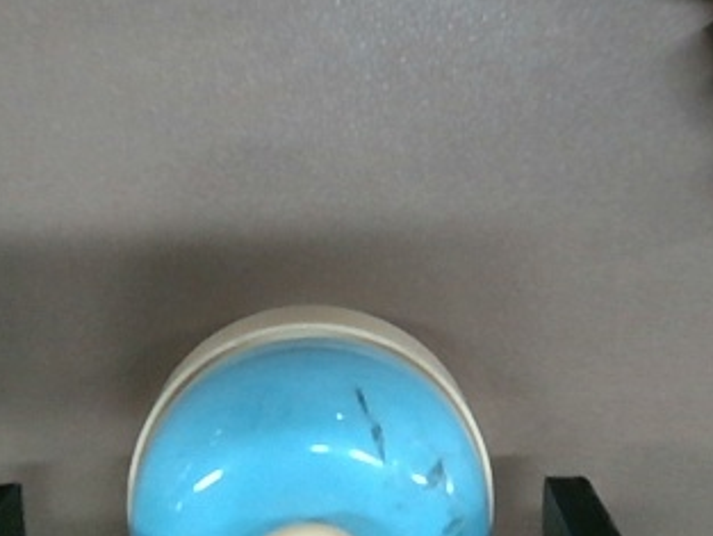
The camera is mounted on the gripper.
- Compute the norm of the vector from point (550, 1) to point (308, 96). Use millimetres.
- 47 mm
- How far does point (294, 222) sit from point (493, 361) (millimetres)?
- 44 mm
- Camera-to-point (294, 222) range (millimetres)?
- 159 mm
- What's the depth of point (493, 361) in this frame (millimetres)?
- 165 mm
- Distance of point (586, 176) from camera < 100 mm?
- no
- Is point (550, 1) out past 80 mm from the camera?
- yes
